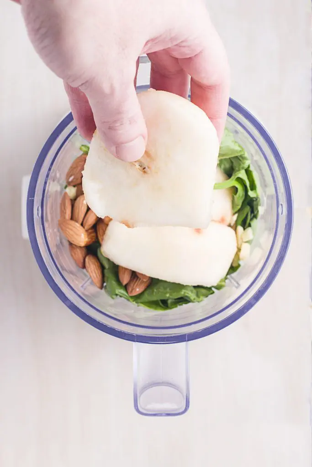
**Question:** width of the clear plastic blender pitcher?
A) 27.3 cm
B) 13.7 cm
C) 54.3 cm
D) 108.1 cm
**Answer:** B

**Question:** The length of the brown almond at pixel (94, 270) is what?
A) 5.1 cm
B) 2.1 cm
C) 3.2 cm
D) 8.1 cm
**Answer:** B

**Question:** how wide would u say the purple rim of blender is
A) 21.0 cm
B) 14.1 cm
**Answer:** B

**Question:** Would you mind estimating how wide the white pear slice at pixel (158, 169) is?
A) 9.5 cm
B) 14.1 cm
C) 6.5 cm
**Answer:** C

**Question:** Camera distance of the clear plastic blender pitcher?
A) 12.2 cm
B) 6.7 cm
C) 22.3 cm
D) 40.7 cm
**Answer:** D

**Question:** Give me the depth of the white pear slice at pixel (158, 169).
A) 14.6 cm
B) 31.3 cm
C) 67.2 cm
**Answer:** B

